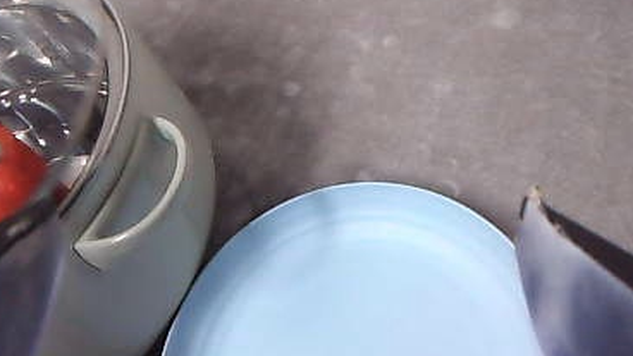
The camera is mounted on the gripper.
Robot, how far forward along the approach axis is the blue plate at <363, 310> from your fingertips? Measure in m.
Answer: about 0.217 m
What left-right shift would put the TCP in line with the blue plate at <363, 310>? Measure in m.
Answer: 0.039 m right
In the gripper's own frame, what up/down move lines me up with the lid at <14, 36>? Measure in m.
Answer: 0.083 m down
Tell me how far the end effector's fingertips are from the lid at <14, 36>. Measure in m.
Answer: about 0.388 m
